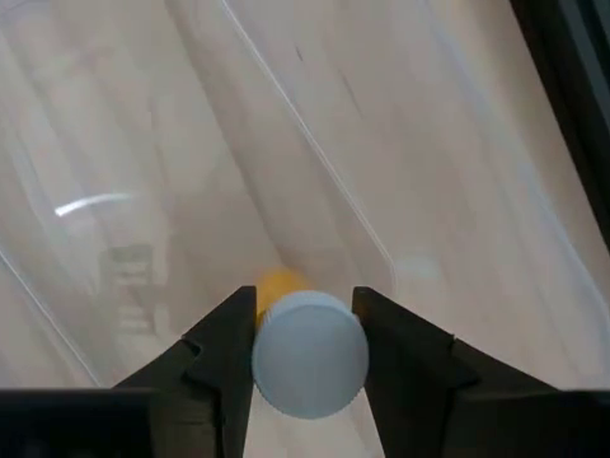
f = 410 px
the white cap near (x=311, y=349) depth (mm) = 86
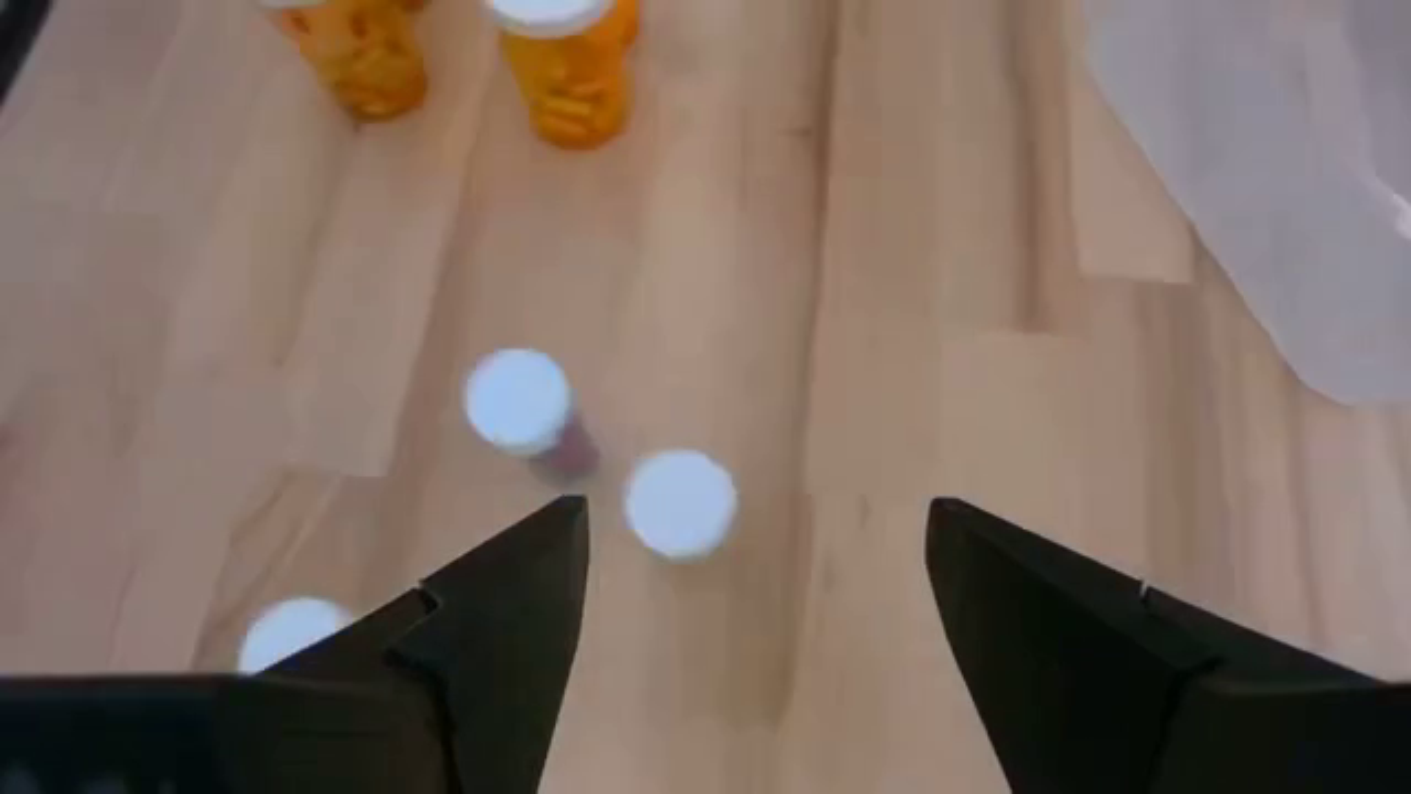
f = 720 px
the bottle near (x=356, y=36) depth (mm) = 246
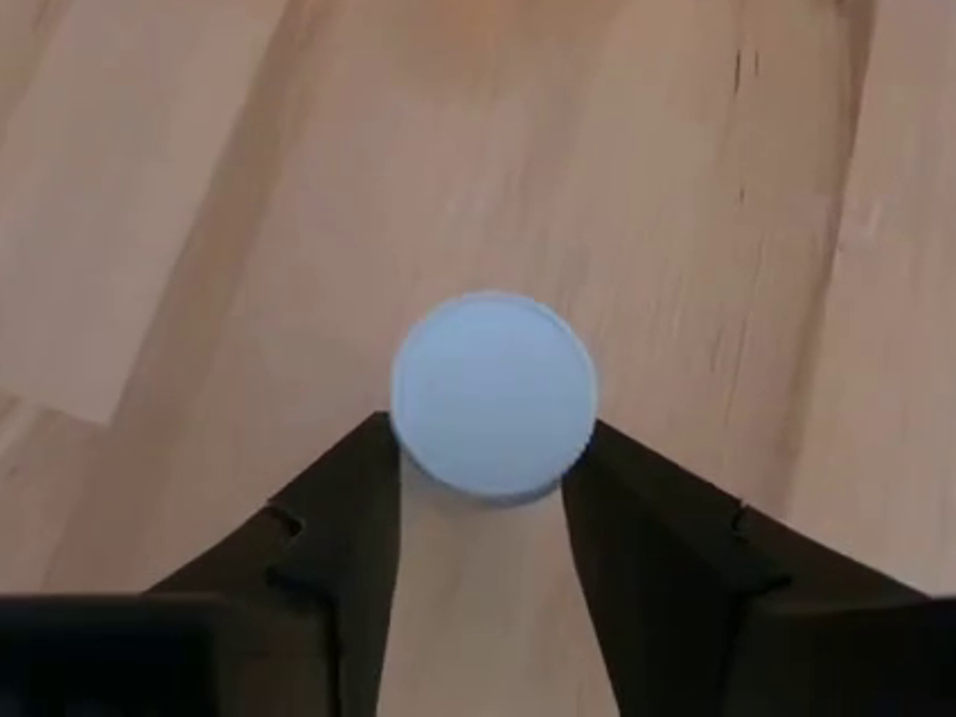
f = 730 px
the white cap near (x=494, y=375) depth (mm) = 90
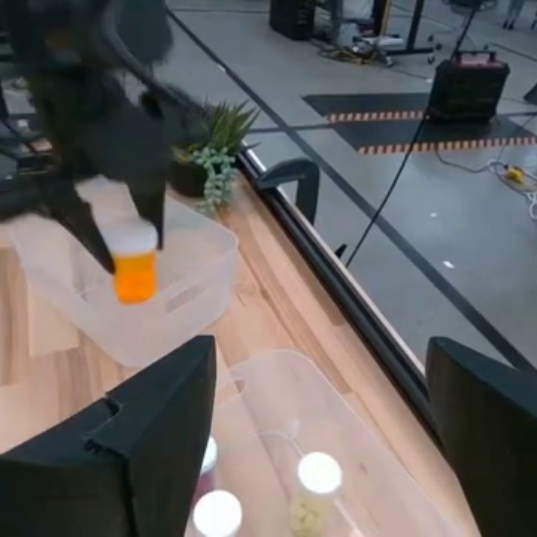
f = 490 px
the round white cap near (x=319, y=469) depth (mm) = 293
